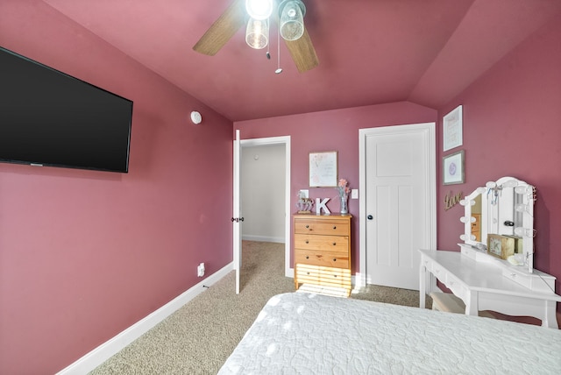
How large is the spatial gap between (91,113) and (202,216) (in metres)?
1.49

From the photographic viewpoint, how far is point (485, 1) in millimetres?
1111

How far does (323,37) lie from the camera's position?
1.43m

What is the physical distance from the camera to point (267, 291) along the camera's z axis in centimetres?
246

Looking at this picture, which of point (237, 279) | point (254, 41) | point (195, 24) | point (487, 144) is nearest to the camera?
point (254, 41)

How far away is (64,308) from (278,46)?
2.28 metres

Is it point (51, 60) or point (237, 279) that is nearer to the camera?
point (51, 60)

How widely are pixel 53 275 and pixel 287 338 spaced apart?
150 centimetres

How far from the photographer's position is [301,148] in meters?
2.88

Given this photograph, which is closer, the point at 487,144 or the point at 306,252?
the point at 487,144

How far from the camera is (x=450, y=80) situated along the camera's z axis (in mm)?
1818

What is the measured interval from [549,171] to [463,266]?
76cm

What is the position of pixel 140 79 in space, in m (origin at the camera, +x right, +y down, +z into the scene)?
(-1.21, -0.94, 1.74)

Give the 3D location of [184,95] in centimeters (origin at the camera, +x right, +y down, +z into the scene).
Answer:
(-106, -101, 222)

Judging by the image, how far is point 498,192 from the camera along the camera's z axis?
143 centimetres

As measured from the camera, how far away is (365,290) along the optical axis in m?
2.48

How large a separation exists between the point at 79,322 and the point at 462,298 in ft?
8.25

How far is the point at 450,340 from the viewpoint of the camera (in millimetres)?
815

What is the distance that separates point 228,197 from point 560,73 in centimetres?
312

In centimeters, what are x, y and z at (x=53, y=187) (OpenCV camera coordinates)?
(-140, 0, 124)

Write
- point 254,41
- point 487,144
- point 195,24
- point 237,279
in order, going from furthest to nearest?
point 237,279
point 487,144
point 195,24
point 254,41

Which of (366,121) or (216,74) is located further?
(366,121)

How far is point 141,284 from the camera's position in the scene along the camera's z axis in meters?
1.76
